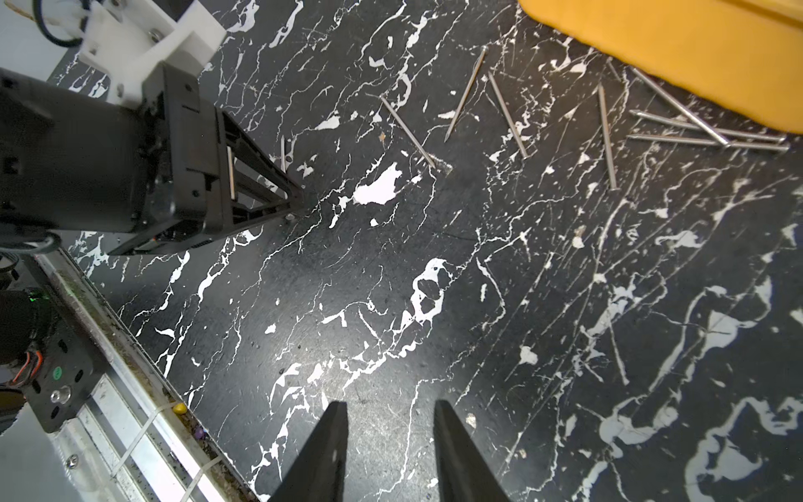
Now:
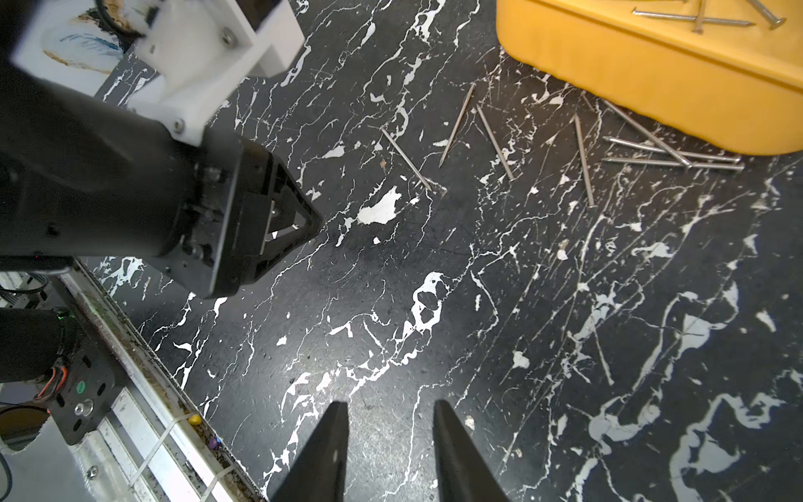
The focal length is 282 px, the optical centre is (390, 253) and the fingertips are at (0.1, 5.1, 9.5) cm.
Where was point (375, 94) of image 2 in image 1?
[374, 58]
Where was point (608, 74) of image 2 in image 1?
[642, 36]
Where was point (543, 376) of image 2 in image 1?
[552, 373]
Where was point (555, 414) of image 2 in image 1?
[563, 414]
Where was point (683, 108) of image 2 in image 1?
[722, 79]
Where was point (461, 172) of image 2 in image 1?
[469, 148]
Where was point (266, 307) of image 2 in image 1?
[253, 293]
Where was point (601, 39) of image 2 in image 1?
out of view
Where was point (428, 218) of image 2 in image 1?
[431, 199]
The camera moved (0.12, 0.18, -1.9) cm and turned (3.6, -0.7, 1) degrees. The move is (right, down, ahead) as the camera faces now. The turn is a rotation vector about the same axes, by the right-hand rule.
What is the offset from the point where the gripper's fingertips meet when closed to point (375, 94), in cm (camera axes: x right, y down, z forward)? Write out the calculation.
In image 1: (374, 58)
Lens distortion: small
Without the rotation = (374, 58) rotated by (-3.6, 0.7, -1) degrees = (375, 84)
Shift in y = 84 − 94 = -10 px
Pixels from centre = 84 − 253 = -169 px
Depth = (focal length × move down − pixels from centre × move ahead) ÷ shift = (282 × 0.18 − (-169) × (-1.9)) ÷ (-10) = (50.76 − 321.1) ÷ (-10) = -270.34 ÷ (-10) = 27.0 cm
Right of the camera ≈ -1.4 cm
Down from the camera ≈ -14.2 cm
From the fingertips = (right, down, depth) − fingertips = (-1.4, -14.2, 27.0) − (0.1, 5.1, 9.5) = (-1.5, -19.3, 17.5) cm
Between the fingers? no
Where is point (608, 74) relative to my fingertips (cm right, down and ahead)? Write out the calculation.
In image 1: (642, 36)
Lens distortion: small
Without the rotation = (642, 36) rotated by (-3.6, 0.7, -1) degrees = (633, 57)
Shift in x = 633 − 608 = 25 px
Pixels from centre = 633 − 390 = 243 px
Depth = (focal length × move right − pixels from centre × move ahead) ÷ shift = (282 × 0.12 − 243 × (-1.9)) ÷ 25 = (33.84 − (-461.7)) ÷ 25 = 495.54 ÷ 25 = 19.8 cm
Right of the camera ≈ 15.4 cm
Down from the camera ≈ -11.8 cm
From the fingertips = (right, down, depth) − fingertips = (15.4, -11.8, 19.8) − (0.1, 5.1, 9.5) = (15.3, -16.9, 10.3) cm
Between the fingers? no
